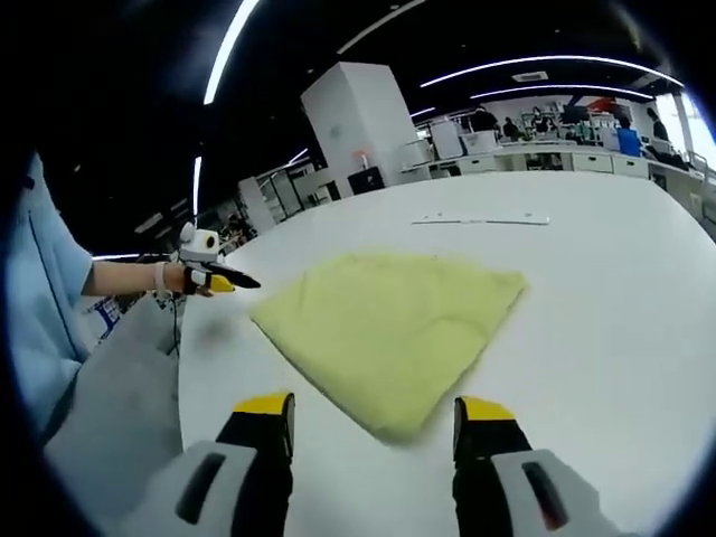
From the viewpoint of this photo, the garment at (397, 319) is 236 mm away.
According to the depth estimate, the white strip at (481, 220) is 394 mm from the camera.
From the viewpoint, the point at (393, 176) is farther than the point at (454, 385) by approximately 2497 mm.
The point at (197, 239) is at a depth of 363 mm.
